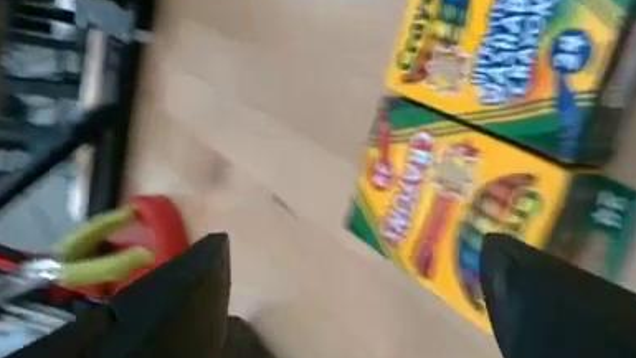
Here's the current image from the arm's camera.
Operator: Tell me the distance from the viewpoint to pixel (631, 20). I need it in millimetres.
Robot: About 174 mm from the camera.
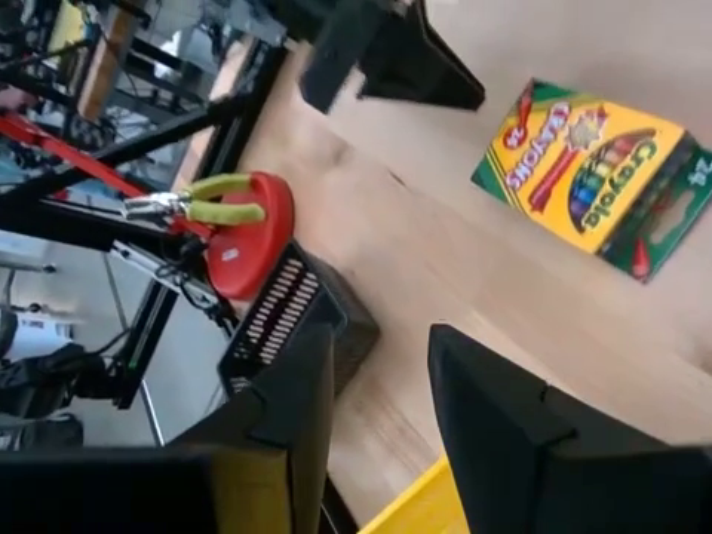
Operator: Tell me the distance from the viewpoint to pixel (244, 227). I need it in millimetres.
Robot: About 521 mm from the camera.
